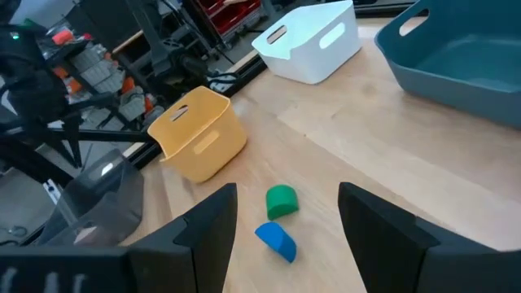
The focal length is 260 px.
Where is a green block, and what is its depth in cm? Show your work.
Pixel: (281, 195)
Edges: (266, 204), (296, 198)
Apparent span = sqrt((296 - 266)**2 + (204 - 198)**2) = 31 px
True span ~ 3.4 cm
Distance from the camera = focal length * true span / apparent span = 260 * 3.4 / 31 = 28.5 cm
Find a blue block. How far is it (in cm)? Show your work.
Pixel: (270, 232)
Edges: (263, 224), (294, 256)
Apparent span = sqrt((294 - 263)**2 + (256 - 224)**2) = 45 px
True span ~ 4.3 cm
Distance from the camera = focal length * true span / apparent span = 260 * 4.3 / 45 = 24.8 cm
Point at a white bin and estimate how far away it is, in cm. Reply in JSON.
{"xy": [306, 45], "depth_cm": 41.3}
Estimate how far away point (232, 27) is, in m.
3.686
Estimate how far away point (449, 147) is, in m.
0.255
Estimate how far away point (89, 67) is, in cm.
224.8
